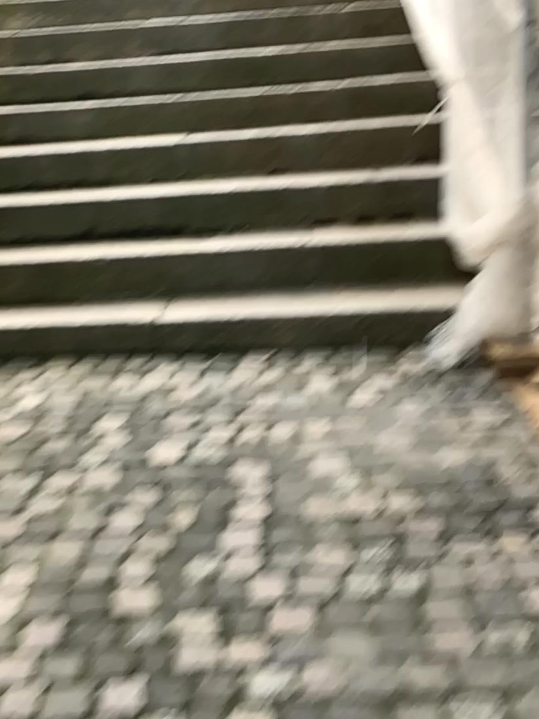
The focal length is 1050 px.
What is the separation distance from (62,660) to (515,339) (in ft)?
5.83

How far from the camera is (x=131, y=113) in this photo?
467 centimetres

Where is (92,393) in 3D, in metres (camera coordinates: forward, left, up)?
(3.25, 0.55, -0.11)

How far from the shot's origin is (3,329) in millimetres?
3642

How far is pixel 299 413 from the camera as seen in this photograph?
3.05 metres

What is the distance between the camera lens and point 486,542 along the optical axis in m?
2.41

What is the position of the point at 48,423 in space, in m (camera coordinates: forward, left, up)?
(3.08, 0.65, -0.19)

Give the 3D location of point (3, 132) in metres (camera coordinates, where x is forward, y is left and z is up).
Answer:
(4.55, 1.18, 1.00)

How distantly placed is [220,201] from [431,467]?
5.87 ft

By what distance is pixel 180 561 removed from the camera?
7.95 feet

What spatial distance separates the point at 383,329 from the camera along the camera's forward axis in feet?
11.6

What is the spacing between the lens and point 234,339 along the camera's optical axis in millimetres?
3547

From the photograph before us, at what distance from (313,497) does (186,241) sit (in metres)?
1.65

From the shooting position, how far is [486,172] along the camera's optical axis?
3.31 metres

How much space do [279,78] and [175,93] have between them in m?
0.49

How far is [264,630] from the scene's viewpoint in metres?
2.19
